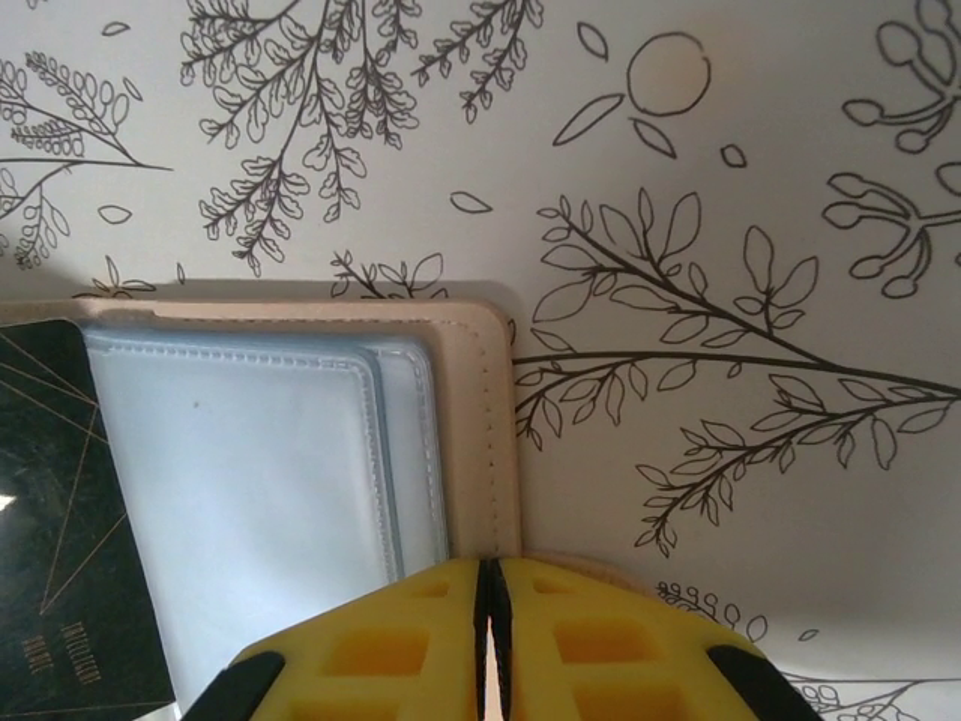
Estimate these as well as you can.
Gripper needs to go left or right to reach the dark credit card at 60,526?
left

With 3 cm more along my pointing direction, would I still be short of the dark credit card at 60,526? (yes/no)
no

For the fingers to point straight at the card holder at 478,436, how much horizontal and vertical travel is needed? Give it in centimetres.
0.2 cm left / 2.5 cm up

What is the depth value of the card holder at 478,436? Give it in centimetres.
approximately 8.6 cm

